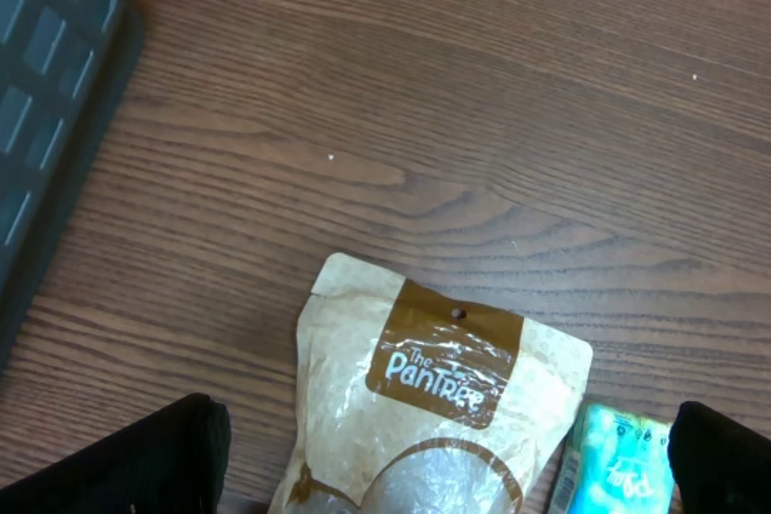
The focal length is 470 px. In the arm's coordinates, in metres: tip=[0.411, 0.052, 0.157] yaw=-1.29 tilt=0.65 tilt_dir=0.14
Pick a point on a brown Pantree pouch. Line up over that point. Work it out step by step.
Brown Pantree pouch: at (441, 383)
Where the gripper would land: (414, 376)
Offset right in the image ≈ 0.013 m
Offset up in the image ≈ -0.004 m
Image right, in the arm's axes = (cos(yaw), sin(yaw)) = (cos(-1.29), sin(-1.29)) = (0.277, -0.961)
Image up, in the arm's axes = (-sin(yaw), cos(yaw)) = (0.961, 0.277)
Move = offset right * image right + offset up * image up = 0.013 * (0.277, -0.961) + (-0.004) * (0.961, 0.277) = (0.000, -0.014) m
Goal = tip + move = (0.411, 0.052) + (0.000, -0.014) = (0.411, 0.038) m
Distance to move = sqrt(0.000^2 + (-0.014)^2) = 0.014 m
Lined up before the move (within 0.02 m)? 0.014 < 0.02, so yes
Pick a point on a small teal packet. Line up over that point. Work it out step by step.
Small teal packet: at (617, 480)
Where the gripper would land: (414, 376)
Offset right in the image ≈ 0.102 m
Offset up in the image ≈ -0.051 m
Image right, in the arm's axes = (cos(yaw), sin(yaw)) = (cos(-1.29), sin(-1.29)) = (0.277, -0.961)
Image up, in the arm's axes = (-sin(yaw), cos(yaw)) = (0.961, 0.277)
Move = offset right * image right + offset up * image up = 0.102 * (0.277, -0.961) + (-0.051) * (0.961, 0.277) = (-0.021, -0.112) m
Goal = tip + move = (0.411, 0.052) + (-0.021, -0.112) = (0.390, -0.060) m
Distance to move = sqrt((-0.021)^2 + (-0.112)^2) = 0.114 m
Lined up before the move (within 0.02 m)? 0.114 >= 0.02, so no
